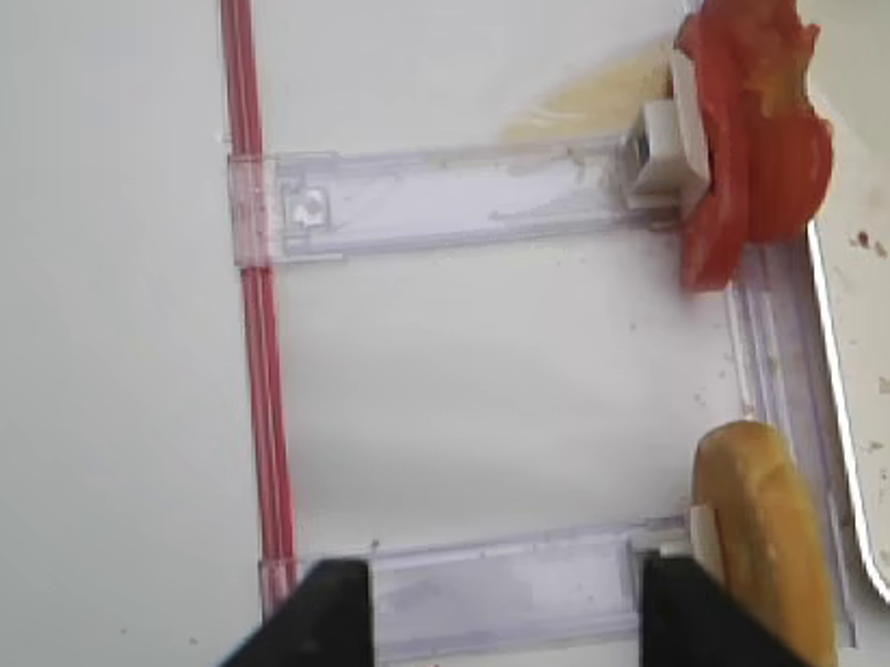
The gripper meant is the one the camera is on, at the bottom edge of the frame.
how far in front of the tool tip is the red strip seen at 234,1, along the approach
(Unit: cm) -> 29.8
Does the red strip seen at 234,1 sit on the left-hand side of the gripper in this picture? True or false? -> true
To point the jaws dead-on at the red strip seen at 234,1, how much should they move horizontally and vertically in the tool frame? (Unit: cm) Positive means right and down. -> (-9.1, -6.1)
